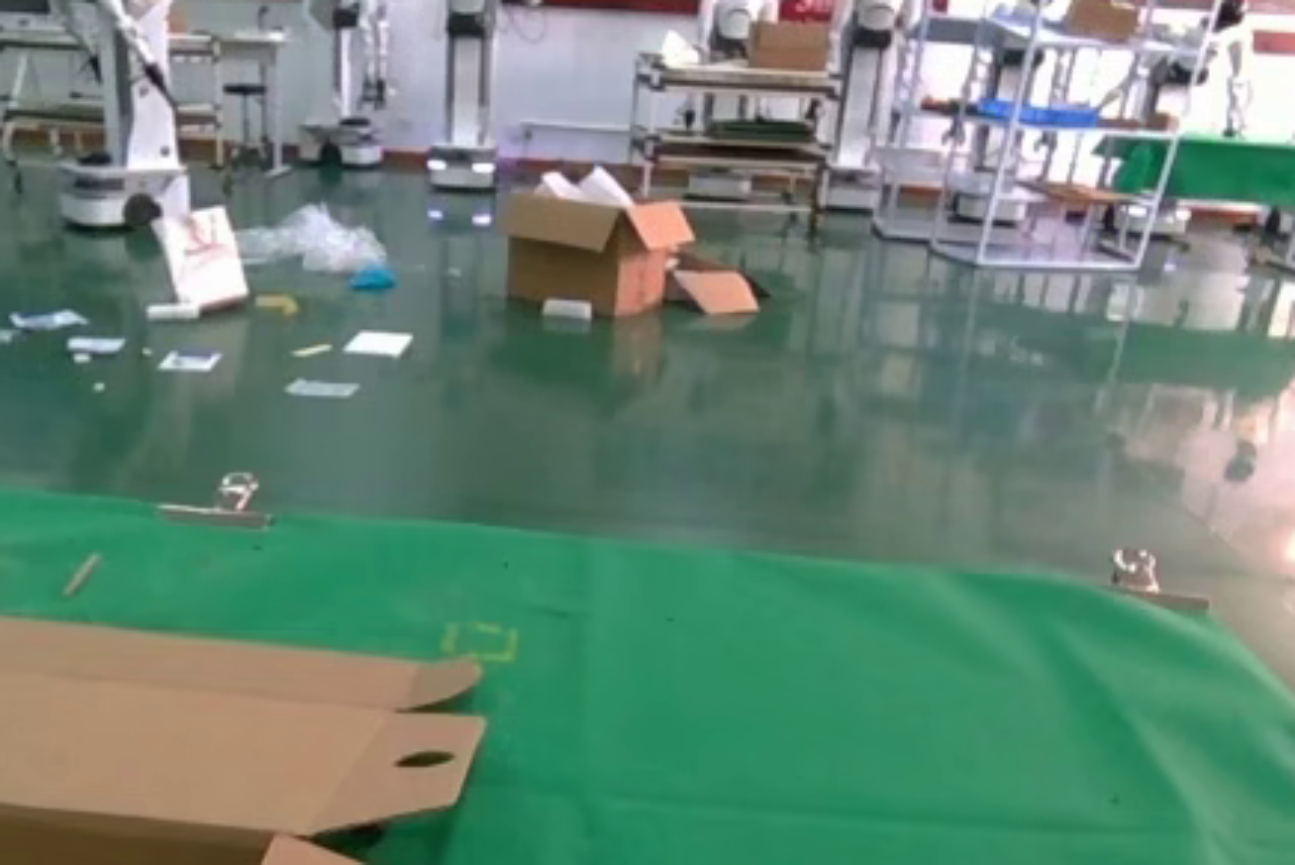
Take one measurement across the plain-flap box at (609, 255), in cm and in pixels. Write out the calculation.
Actual size ≈ 55.9 cm
Edge pixels: (510, 249), (667, 260)
Apparent size = √((667 - 510)² + (260 - 249)²) = 157 px
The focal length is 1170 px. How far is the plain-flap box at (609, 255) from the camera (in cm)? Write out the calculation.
Distance = focal length × actual size / apparent size = 1170 × 55.9 / 157 = 416.6 cm
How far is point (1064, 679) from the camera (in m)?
0.61
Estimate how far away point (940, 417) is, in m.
3.32
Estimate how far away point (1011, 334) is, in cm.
409.1
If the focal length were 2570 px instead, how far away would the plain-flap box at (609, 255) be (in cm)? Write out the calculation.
Distance = focal length × actual size / apparent size = 2570 × 55.9 / 157 = 915.1 cm
